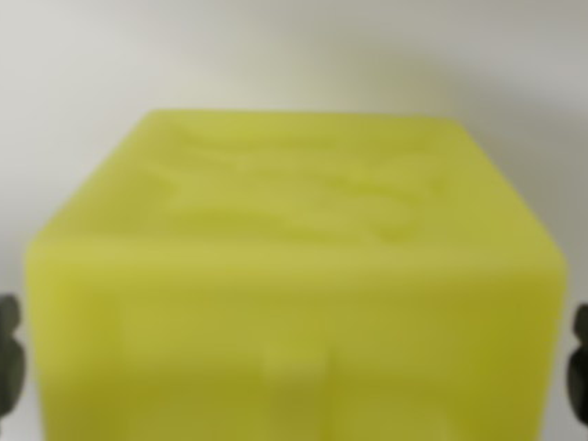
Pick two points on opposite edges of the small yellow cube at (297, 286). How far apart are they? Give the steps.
Actual size ~ 5.7 cm
Edges: (28, 286), (562, 286)
Apparent size = 562 - 28 = 534 px
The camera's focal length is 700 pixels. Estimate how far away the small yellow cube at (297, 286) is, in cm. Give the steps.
Depth = focal length * actual size / apparent size = 700 * 5.7 / 534 = 7.5 cm
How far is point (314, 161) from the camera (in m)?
0.100
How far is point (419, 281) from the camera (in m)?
0.075
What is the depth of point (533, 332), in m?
0.076
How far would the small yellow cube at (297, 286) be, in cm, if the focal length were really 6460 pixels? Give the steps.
Depth = focal length * actual size / apparent size = 6460 * 5.7 / 534 = 69.0 cm
